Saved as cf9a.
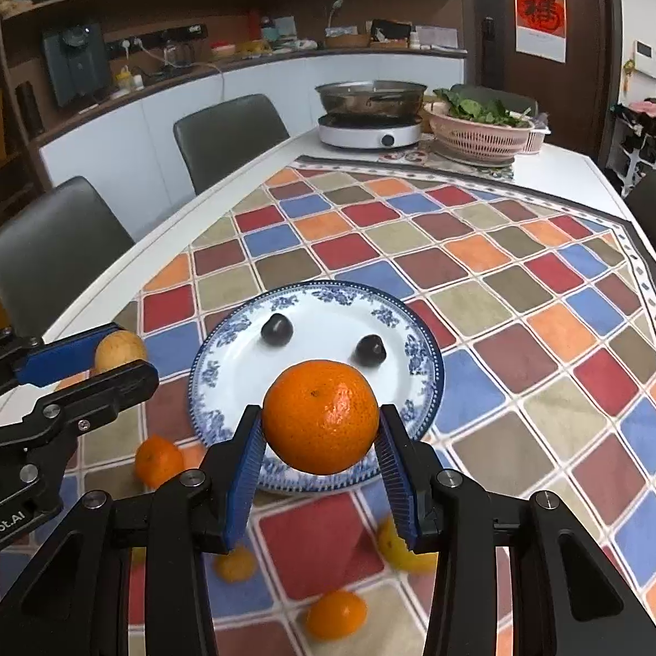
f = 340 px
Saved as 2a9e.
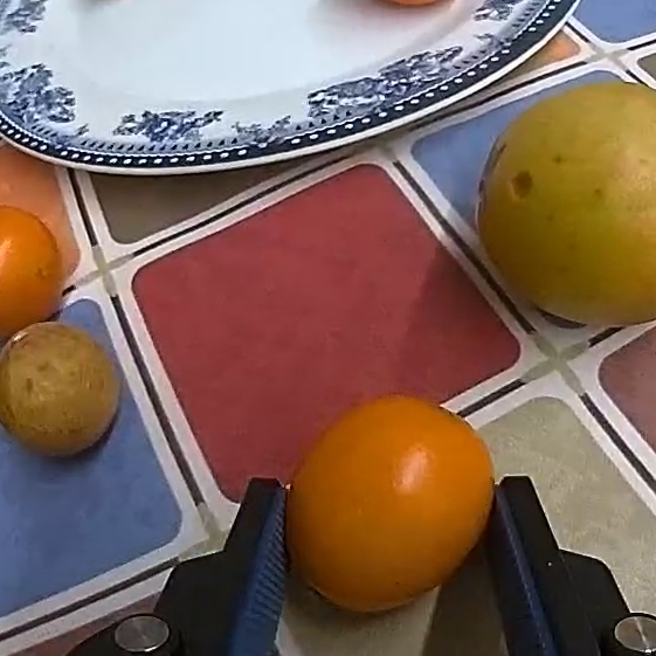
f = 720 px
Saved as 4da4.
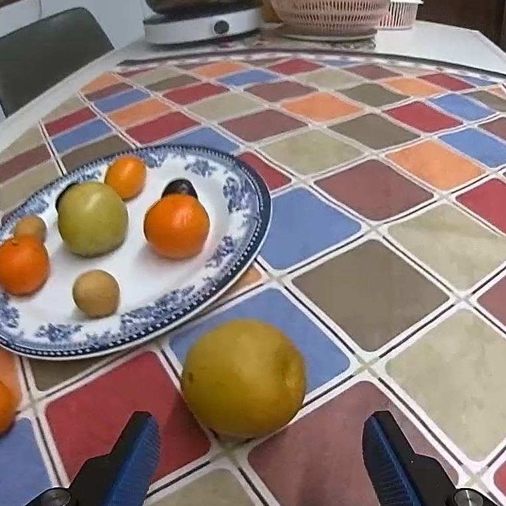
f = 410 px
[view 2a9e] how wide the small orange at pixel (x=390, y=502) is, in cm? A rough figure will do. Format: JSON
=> {"estimate_cm": 3}
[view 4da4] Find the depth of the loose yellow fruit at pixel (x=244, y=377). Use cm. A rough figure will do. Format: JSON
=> {"estimate_cm": 14}
